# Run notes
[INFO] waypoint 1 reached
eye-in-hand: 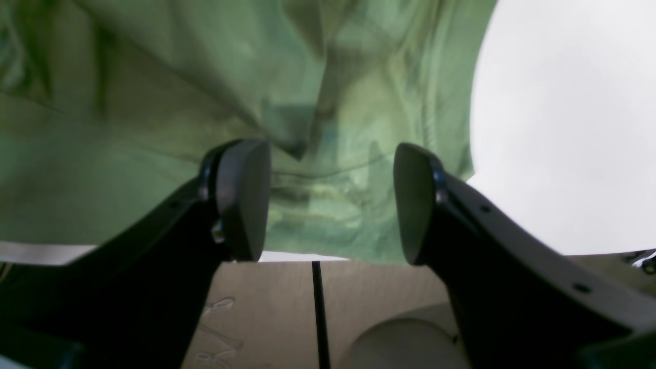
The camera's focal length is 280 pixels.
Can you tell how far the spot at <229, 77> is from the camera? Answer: 13.6cm
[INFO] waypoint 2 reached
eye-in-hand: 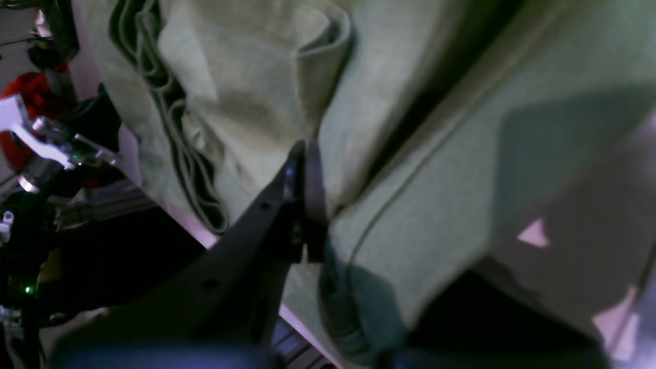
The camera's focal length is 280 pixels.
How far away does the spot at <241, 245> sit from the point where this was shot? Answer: 6.7cm
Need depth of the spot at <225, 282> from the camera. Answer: 5.6cm
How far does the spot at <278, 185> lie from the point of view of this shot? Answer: 9.1cm
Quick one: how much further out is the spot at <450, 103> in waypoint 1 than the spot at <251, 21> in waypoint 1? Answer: 3.7cm
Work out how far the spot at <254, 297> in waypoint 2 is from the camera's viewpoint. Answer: 6.2cm
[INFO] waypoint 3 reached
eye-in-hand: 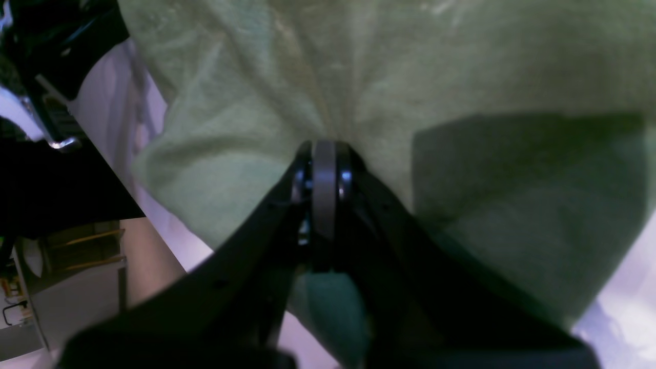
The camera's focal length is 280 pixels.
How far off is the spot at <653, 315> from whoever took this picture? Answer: 7.0cm
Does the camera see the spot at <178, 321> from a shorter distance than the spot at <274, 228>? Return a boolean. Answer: true
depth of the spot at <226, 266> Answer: 6.1cm
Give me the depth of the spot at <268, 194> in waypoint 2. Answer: 8.7cm
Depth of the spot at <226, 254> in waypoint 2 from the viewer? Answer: 6.4cm
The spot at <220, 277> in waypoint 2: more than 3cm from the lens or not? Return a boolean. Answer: true
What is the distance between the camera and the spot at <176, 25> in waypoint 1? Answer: 12.8cm
